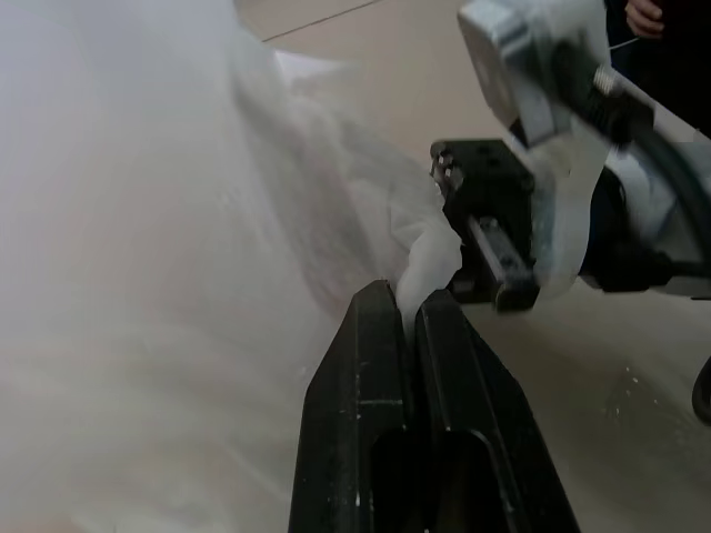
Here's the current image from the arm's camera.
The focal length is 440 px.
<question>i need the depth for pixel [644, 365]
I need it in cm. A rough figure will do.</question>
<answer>21 cm</answer>
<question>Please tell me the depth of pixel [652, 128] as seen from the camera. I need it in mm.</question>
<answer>109 mm</answer>
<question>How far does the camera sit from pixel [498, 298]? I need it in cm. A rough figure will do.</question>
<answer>14 cm</answer>
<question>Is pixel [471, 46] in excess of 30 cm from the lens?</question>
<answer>Nope</answer>
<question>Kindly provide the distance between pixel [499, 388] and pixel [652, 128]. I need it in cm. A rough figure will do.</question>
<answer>9 cm</answer>
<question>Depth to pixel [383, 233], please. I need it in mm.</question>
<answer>107 mm</answer>
